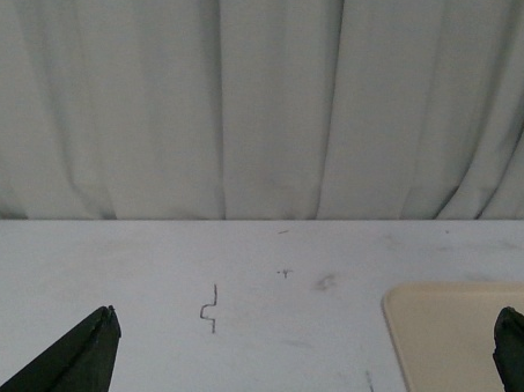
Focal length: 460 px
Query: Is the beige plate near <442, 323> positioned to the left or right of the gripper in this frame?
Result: Right, as far as I can tell.
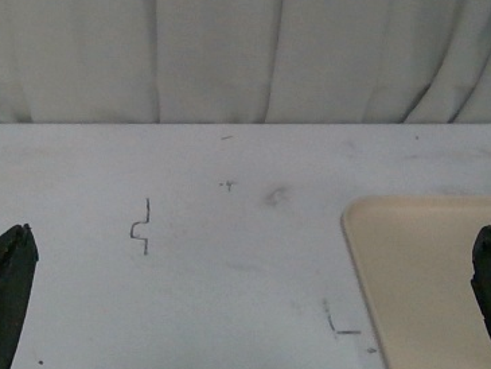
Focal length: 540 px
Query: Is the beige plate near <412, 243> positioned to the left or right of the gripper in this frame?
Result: Right, as far as I can tell.
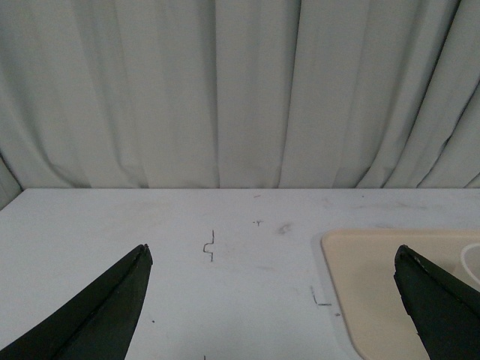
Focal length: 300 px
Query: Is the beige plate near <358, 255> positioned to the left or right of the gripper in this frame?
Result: Right, as far as I can tell.
